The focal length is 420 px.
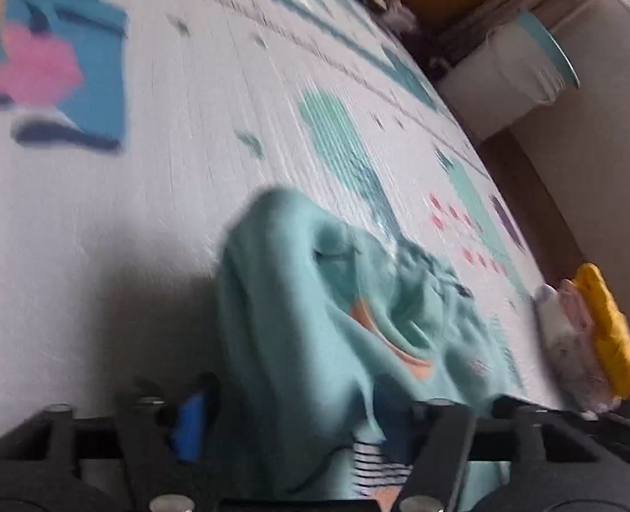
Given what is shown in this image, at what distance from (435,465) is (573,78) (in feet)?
4.809

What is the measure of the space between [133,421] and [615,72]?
5.768ft

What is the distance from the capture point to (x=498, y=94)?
3.951ft

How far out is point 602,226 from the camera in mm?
1203

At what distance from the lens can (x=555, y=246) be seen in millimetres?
1282

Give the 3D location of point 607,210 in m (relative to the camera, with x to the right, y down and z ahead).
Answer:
(1.008, -0.178, 1.192)

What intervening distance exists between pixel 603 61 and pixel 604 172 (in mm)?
457

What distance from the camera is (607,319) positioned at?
0.520m

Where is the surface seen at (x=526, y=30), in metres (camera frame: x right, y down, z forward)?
(0.682, -0.735, 1.087)

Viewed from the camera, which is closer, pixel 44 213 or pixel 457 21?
pixel 44 213

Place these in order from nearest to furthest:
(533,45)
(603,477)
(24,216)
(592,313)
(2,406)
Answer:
(603,477), (2,406), (24,216), (592,313), (533,45)

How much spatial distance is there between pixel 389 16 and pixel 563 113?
72.8cm

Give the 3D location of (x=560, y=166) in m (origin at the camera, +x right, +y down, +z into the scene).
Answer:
(0.881, -0.334, 1.308)

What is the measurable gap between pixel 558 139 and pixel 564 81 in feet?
0.843

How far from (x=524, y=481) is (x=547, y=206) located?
58.79 inches

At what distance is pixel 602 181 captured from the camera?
1.209 meters

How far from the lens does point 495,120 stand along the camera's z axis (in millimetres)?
1262

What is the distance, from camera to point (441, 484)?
0.211 ft

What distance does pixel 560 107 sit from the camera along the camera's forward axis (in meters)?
1.305

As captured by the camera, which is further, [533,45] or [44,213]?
[533,45]

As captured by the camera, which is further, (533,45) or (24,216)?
(533,45)

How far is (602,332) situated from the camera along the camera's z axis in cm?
51.9

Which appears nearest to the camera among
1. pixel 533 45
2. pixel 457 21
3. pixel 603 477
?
pixel 603 477
